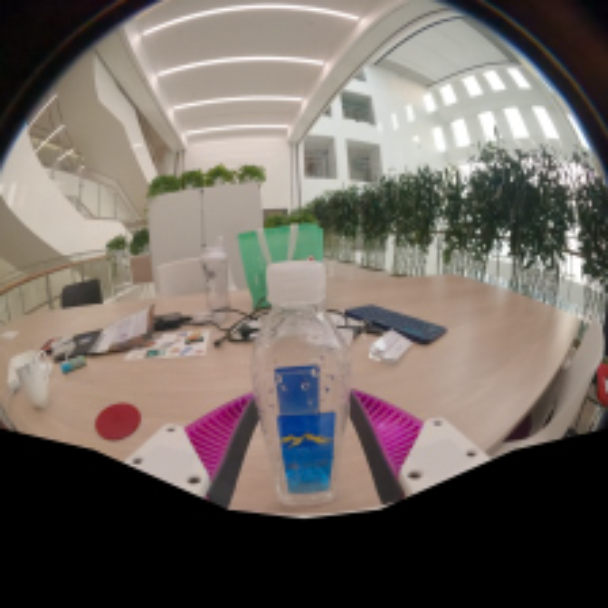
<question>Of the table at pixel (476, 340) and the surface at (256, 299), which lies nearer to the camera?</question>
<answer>the table at pixel (476, 340)</answer>
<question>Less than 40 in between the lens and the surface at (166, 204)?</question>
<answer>no</answer>
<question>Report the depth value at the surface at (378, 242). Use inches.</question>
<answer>146.9 in</answer>
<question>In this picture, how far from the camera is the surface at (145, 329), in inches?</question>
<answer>20.6 in</answer>
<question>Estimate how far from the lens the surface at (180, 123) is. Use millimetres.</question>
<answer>4981 mm</answer>
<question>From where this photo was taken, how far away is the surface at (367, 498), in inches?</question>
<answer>6.3 in</answer>
